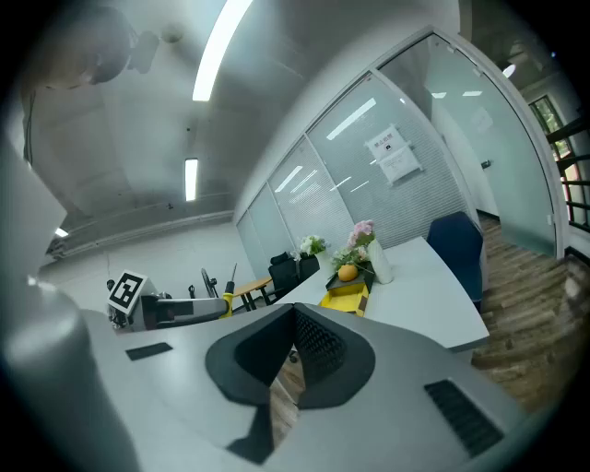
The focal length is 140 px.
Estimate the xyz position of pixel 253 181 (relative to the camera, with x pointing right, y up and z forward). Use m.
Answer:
(-0.896, 1.177, 2.839)

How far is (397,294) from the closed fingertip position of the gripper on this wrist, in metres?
0.533

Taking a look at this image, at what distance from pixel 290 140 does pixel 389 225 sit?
69.46 inches

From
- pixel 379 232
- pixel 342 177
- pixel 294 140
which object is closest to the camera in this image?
pixel 379 232

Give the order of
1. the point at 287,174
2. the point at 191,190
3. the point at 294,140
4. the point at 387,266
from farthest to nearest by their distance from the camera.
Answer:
the point at 191,190 > the point at 287,174 > the point at 294,140 > the point at 387,266

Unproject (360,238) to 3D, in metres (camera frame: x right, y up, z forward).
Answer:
(0.298, -0.013, 0.589)

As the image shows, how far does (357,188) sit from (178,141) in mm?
3199

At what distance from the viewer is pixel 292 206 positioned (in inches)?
84.74

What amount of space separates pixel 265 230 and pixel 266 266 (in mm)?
938

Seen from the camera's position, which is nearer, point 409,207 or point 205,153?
point 409,207

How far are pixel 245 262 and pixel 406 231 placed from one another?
155.14 inches

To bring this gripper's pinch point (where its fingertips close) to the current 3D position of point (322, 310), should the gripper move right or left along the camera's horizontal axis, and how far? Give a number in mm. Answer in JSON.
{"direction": "right", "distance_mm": 27}

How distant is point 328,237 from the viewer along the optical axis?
179.5cm

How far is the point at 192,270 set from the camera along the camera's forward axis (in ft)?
10.507

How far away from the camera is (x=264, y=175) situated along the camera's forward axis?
8.220 feet

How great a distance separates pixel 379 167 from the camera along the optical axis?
1145 mm

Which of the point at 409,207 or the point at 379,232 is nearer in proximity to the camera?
the point at 409,207

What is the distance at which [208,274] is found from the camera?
339.9 centimetres

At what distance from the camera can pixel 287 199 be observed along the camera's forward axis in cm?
221.7

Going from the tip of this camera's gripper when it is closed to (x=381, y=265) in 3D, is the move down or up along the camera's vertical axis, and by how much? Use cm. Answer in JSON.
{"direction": "down", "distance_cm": 7.7}

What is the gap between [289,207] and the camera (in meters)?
2.211

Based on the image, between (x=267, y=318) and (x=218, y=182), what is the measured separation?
4.081m

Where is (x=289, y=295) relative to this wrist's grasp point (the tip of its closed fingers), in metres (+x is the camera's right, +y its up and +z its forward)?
(-0.034, -0.401, 0.896)

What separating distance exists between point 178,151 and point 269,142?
74.41 inches

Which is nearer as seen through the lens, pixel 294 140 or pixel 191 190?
pixel 294 140

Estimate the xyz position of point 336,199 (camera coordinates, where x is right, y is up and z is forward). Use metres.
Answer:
(0.493, 0.425, 1.584)

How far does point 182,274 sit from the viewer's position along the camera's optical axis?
3.039 metres
